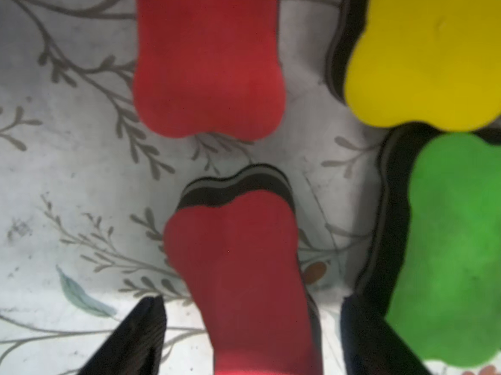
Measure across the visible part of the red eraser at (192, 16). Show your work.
True size ≈ 3.0 cm
Opposite edges: (137, 16), (277, 16)
Apparent size = 277 - 137 = 140 px
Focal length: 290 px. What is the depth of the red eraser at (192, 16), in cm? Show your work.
Depth = focal length × true size / apparent size = 290 × 3.0 / 140 = 6.2 cm
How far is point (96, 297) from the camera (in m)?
0.11
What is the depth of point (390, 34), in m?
0.06
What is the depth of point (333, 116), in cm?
8.6
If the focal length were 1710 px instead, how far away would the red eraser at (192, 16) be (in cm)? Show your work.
Depth = focal length × true size / apparent size = 1710 × 3.0 / 140 = 36.6 cm
